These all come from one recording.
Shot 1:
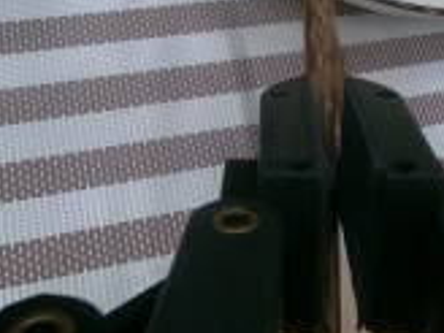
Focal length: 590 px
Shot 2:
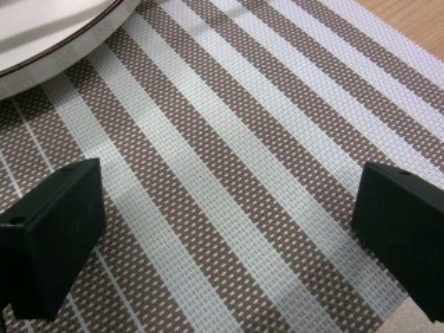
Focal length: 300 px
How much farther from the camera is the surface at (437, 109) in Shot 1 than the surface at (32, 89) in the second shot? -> 0.078 m.
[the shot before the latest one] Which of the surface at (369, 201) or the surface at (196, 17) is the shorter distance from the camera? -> The surface at (369, 201).
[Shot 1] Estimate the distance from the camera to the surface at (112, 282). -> 0.165 m.
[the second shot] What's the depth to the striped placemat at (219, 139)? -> 0.113 m.
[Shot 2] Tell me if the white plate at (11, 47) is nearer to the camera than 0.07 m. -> No.
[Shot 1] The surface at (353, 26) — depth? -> 0.200 m.
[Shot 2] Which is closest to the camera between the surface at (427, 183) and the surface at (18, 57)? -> The surface at (427, 183).
